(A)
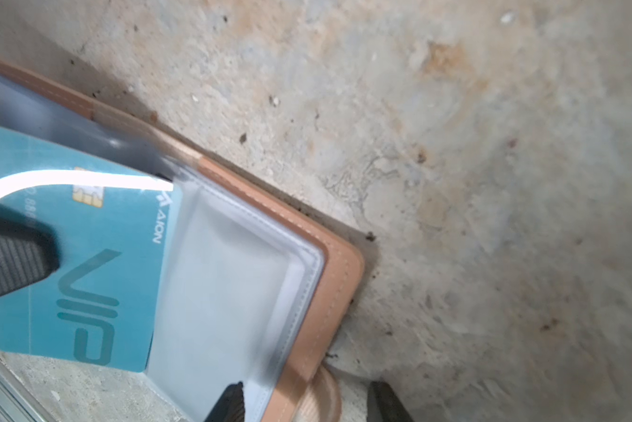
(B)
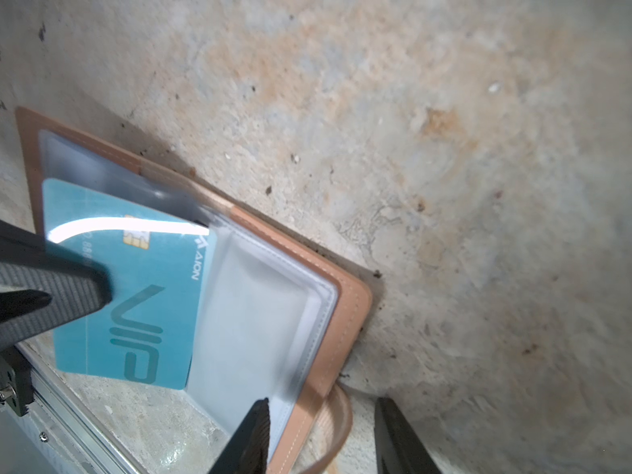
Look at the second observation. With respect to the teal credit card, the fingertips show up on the right side of the frame.
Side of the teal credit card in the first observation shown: left.
